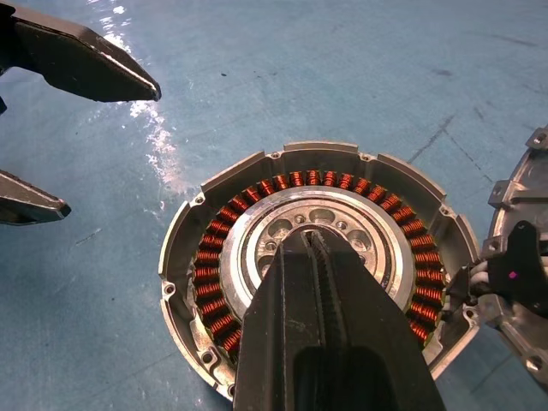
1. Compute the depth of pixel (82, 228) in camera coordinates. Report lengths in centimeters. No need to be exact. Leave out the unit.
16
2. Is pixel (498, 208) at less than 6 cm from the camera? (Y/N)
N
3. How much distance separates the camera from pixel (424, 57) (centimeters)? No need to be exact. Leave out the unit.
23
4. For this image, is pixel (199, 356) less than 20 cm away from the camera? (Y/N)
Y
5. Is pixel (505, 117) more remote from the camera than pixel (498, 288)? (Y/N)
Y
